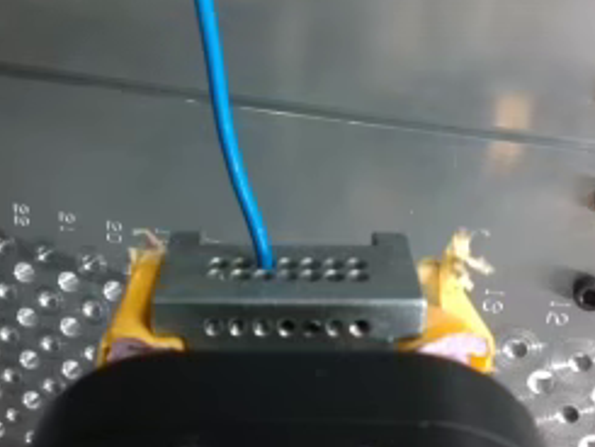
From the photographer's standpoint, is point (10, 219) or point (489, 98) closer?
point (489, 98)

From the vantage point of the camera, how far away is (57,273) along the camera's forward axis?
287mm

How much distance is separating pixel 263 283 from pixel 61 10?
0.175 m

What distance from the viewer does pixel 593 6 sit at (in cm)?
20.4

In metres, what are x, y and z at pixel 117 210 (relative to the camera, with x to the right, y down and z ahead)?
(-0.067, -0.005, 0.269)

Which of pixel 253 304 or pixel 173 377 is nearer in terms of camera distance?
pixel 173 377

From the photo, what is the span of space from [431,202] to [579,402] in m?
0.083

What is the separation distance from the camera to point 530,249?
0.230 m

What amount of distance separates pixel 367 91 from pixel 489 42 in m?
0.038

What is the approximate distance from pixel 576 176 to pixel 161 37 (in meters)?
0.139

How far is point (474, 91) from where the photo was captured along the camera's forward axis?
220mm

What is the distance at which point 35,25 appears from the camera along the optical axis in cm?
25.5

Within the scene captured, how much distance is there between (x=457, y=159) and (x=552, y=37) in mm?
44

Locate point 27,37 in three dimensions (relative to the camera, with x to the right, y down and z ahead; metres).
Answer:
(-0.095, -0.066, 0.257)

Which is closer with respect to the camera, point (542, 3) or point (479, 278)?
point (542, 3)

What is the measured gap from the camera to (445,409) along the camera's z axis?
0.259ft

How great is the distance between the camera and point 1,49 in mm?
262

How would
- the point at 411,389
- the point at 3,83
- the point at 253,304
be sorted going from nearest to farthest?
1. the point at 411,389
2. the point at 253,304
3. the point at 3,83

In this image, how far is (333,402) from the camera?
7.9 cm

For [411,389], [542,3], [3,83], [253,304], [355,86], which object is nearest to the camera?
[411,389]

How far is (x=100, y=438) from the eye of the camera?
0.245ft

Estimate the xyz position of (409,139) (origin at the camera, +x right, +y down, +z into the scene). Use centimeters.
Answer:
(3.5, -2.6, 23.0)
